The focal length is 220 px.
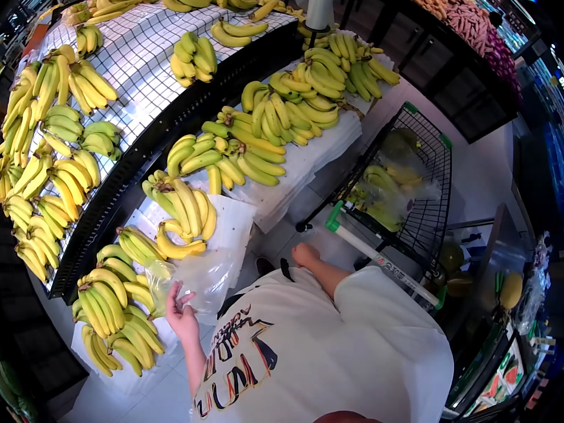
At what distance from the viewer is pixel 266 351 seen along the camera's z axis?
0.798 feet

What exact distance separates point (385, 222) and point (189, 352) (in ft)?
3.39

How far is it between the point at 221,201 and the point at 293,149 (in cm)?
36.4

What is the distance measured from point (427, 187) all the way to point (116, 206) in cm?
126.4

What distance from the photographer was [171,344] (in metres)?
0.71

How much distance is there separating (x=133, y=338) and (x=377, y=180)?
1.33 m

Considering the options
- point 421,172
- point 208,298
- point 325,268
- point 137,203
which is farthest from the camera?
point 421,172

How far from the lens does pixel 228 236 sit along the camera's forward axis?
0.65 m

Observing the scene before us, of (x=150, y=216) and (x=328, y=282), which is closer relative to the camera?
(x=328, y=282)

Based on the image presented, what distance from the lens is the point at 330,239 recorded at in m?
1.51

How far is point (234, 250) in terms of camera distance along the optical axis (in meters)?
0.65

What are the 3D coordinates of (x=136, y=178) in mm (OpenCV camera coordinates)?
(-491, -114, 611)

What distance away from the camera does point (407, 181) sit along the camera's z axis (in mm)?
1067

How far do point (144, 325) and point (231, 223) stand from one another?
54.1cm

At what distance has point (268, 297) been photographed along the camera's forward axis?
41.1cm

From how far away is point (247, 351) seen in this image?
0.865ft

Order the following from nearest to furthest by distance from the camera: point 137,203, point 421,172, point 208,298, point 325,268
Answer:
point 208,298 → point 325,268 → point 137,203 → point 421,172

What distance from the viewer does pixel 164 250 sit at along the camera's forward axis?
674 millimetres

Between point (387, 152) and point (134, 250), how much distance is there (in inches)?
47.11

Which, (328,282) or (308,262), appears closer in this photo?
(328,282)

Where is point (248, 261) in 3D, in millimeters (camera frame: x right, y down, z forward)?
(-234, 349, 1468)

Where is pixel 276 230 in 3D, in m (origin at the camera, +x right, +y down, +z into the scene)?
(-0.040, 0.131, 1.514)

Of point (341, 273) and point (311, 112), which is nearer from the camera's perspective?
point (341, 273)
